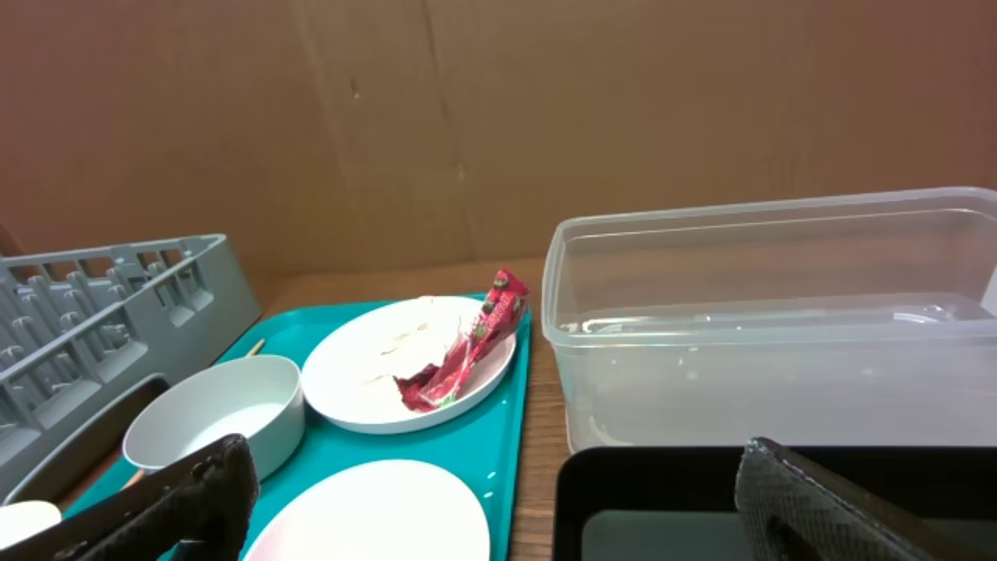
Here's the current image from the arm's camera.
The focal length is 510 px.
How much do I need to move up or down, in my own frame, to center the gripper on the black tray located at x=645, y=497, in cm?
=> down by 16.1
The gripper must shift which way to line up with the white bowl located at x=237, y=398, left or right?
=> left
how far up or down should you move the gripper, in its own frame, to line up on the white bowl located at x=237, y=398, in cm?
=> down by 19.3
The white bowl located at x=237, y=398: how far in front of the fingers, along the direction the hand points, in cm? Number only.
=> 26.6
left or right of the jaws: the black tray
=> right
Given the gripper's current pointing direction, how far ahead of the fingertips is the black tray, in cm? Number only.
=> 13.7
